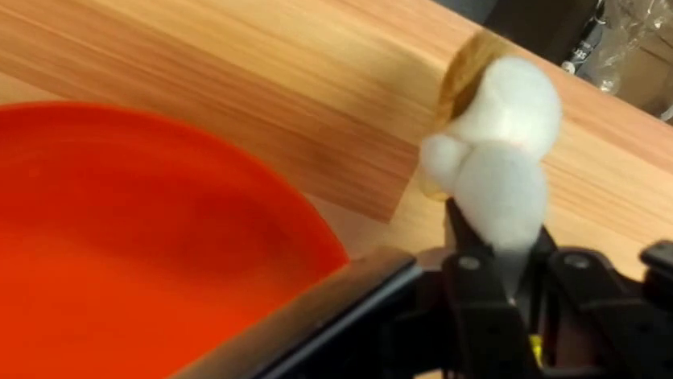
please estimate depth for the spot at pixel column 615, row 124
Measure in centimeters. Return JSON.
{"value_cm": 21.2}
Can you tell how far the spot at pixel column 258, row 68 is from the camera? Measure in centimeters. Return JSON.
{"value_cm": 19.5}
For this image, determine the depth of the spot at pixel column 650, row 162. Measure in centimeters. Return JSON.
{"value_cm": 21.8}
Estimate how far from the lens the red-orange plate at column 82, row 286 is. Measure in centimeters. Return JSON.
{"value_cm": 20.6}
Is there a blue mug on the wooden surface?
No, there isn't.
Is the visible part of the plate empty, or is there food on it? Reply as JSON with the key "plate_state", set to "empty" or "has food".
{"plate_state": "empty"}
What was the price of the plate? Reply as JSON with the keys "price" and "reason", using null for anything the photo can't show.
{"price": null, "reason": "The photo can't show what the plate cost."}
